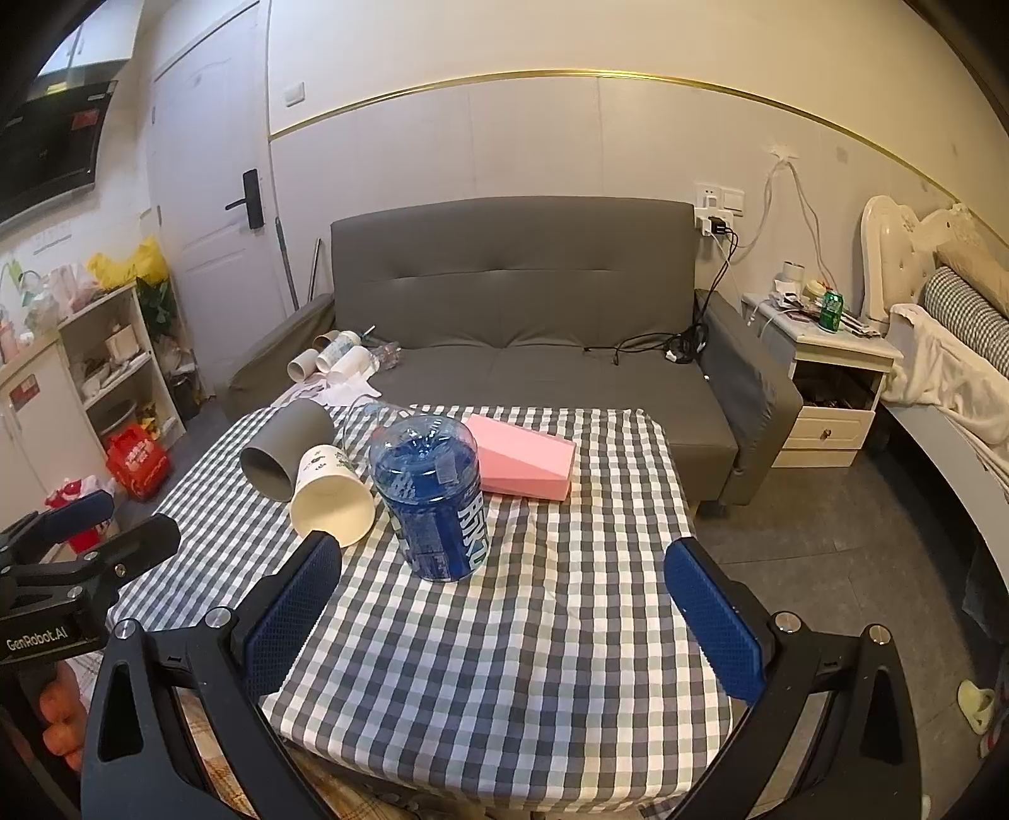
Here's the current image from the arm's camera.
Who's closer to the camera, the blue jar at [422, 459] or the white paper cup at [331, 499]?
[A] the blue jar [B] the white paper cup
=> A
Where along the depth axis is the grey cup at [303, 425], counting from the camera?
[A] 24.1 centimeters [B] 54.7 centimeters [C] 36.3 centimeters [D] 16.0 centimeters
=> C
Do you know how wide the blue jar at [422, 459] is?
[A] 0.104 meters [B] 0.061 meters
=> B
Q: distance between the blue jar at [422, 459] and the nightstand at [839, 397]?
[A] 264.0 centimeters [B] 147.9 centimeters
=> B
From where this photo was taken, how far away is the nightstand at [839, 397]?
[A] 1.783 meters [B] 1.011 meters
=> B
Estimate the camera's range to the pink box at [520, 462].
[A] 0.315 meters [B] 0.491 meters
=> A
